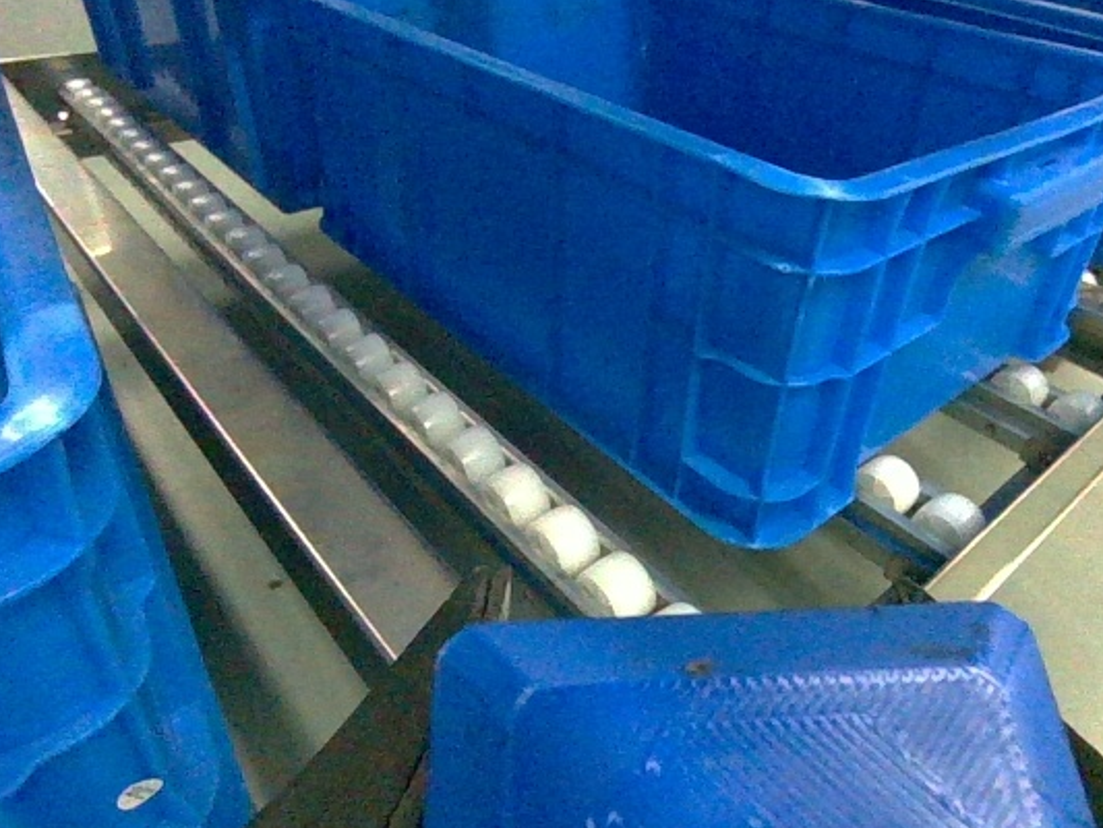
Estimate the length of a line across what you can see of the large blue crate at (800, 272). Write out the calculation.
Real span: about 48.3 cm
Edge pixels: (325, 169), (1067, 331)
Span in pixels = sqrt((1067 - 325)^2 + (331 - 169)^2) = 759 px
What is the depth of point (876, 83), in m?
0.585
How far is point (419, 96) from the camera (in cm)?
42.5
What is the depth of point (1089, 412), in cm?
48.9
